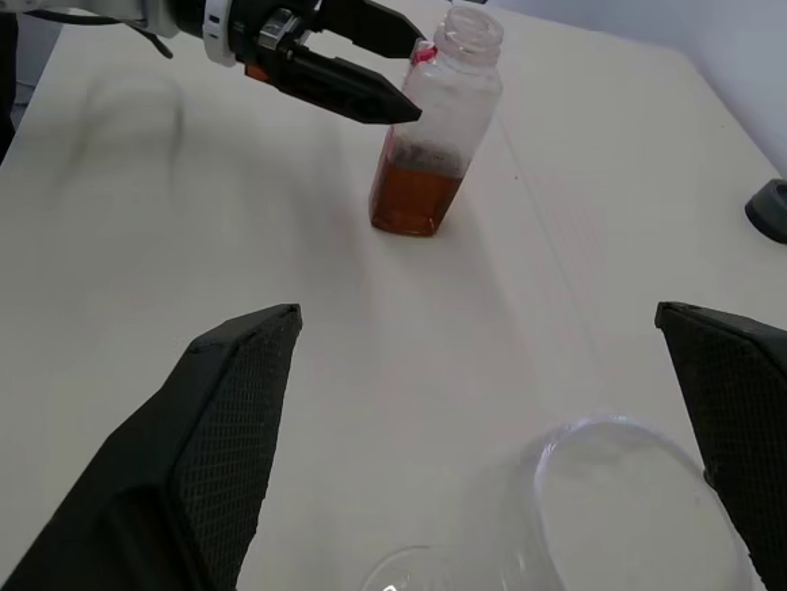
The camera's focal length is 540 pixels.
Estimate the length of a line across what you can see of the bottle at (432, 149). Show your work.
Physical span ≈ 15.8 cm
Edges: (406, 233), (478, 8)
Apparent span = √((478 - 406)² + (233 - 8)²) = 236 px
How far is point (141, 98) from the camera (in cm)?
40.3
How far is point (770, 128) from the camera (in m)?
0.709
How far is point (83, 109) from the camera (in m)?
0.378
